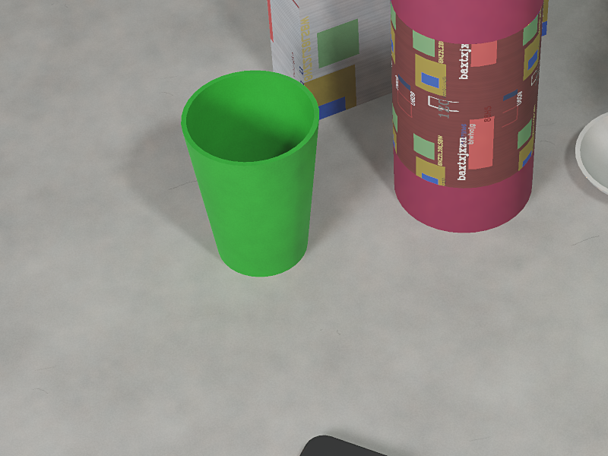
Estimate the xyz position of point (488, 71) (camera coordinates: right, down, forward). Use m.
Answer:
(0.105, -0.089, 1.007)

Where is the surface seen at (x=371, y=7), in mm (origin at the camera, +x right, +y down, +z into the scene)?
(43, -141, 1132)

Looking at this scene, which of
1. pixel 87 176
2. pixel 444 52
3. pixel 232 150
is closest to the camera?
pixel 444 52

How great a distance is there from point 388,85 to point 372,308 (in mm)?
189

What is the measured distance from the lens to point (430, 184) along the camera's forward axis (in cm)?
108.1

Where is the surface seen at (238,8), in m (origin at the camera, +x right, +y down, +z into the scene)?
(-0.047, -0.156, 1.263)

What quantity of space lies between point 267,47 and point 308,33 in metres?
0.115

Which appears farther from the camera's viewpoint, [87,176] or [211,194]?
[87,176]

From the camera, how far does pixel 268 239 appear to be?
1058 millimetres

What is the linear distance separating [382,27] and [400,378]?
0.812 ft

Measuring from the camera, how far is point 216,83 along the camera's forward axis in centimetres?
105.0

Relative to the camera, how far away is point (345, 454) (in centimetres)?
98.4

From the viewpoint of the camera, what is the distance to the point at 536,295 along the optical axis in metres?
1.066

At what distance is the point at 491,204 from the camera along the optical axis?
3.572ft

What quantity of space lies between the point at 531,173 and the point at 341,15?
0.156 m

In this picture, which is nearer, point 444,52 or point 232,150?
point 444,52

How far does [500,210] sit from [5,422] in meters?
0.326

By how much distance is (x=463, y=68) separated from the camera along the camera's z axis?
100.4cm

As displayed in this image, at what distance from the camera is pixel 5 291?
3.577 ft

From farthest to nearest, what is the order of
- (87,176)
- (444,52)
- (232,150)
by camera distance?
1. (87,176)
2. (232,150)
3. (444,52)

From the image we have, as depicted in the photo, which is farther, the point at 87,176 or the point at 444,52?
the point at 87,176

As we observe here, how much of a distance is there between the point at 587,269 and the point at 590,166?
8.0cm

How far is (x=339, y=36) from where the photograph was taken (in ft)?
3.726
